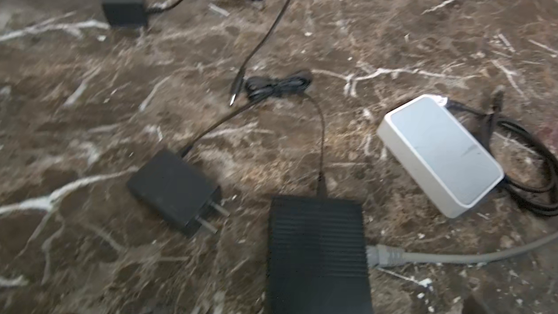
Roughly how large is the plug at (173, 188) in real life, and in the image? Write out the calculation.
Actual span ≈ 5.3 cm
Endpoints: (144, 165), (209, 216)
Apparent span = √((209 − 144)² + (216 − 165)²) = 83 px
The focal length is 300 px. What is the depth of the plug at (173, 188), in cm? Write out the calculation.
Distance = focal length × actual span / apparent span = 300 × 5.3 / 83 = 19.2 cm
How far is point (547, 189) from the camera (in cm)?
29.4
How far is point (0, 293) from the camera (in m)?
0.17
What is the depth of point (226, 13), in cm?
33.7
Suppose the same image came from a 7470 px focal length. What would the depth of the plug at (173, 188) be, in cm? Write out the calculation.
Distance = focal length × actual span / apparent span = 7470 × 5.3 / 83 = 477.0 cm
